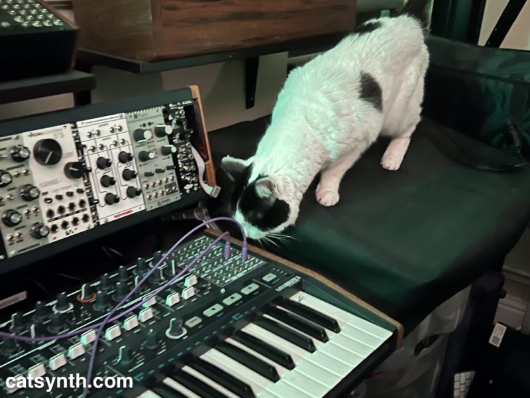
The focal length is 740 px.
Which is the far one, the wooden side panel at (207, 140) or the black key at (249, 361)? wooden side panel
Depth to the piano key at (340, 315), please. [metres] 0.851
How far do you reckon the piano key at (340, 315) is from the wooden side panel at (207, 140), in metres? 0.291
